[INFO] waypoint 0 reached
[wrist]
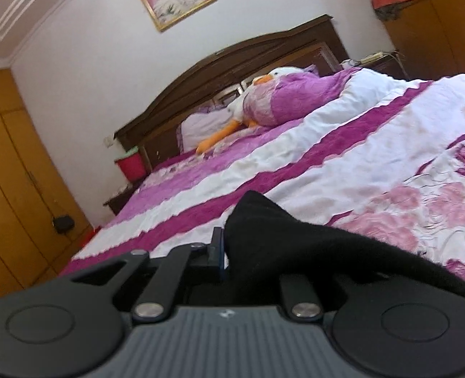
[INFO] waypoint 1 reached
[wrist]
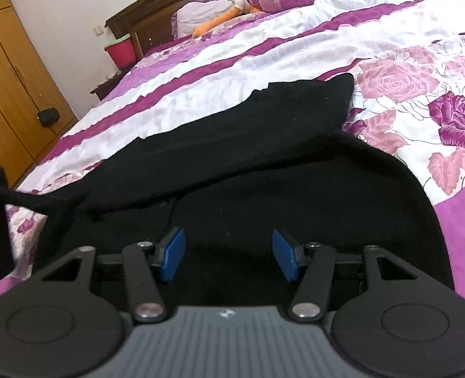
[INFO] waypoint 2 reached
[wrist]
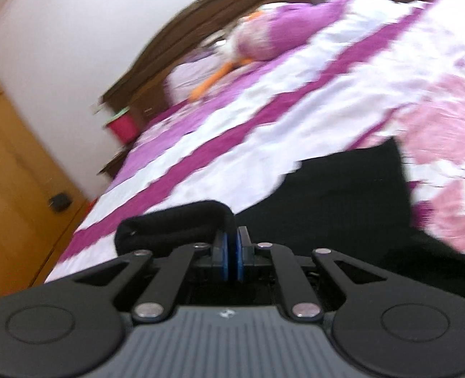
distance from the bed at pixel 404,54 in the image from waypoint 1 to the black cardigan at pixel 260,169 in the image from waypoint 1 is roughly 1.0 ft
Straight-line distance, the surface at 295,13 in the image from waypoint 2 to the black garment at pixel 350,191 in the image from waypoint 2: 3.0 ft.
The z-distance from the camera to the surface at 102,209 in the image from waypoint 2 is 3.3 ft.
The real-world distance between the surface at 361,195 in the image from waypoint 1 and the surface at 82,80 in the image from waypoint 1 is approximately 9.3 ft.
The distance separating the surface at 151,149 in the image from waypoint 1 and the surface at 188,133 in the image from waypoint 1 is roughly 0.2 ft.
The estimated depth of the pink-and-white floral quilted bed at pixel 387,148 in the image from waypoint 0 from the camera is 1.4 ft.
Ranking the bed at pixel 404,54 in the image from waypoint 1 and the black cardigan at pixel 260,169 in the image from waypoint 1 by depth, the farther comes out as the bed.
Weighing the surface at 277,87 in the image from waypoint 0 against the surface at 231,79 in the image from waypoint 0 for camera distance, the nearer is the surface at 277,87 in the image from waypoint 0.
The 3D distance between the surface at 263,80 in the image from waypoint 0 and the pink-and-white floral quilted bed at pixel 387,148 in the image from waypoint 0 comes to 3.2 ft.
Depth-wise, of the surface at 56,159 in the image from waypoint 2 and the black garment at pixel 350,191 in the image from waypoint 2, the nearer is the black garment at pixel 350,191 in the image from waypoint 2.
